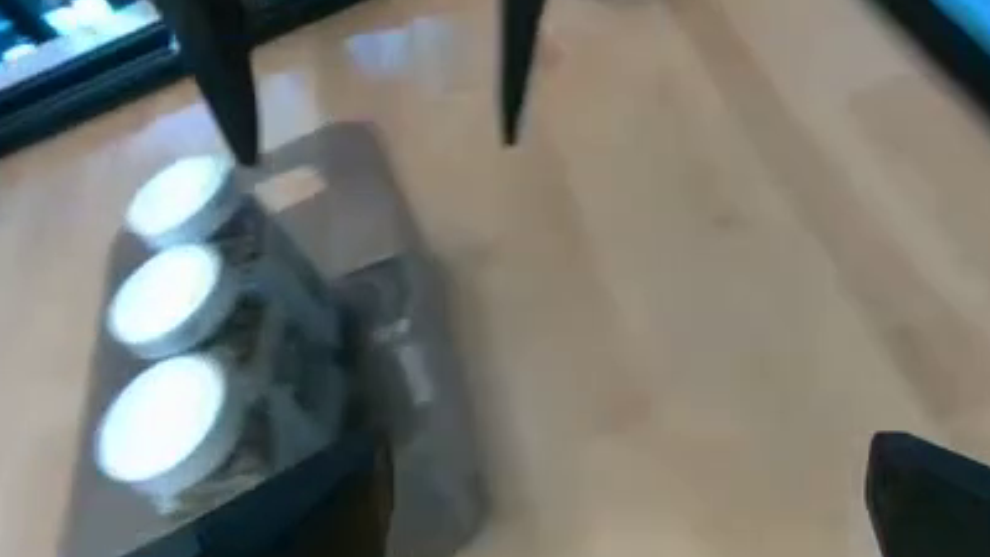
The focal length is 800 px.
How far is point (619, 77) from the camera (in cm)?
46.3
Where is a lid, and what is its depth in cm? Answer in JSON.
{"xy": [172, 305], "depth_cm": 28.3}
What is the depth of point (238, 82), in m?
0.234
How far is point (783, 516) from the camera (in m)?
0.289
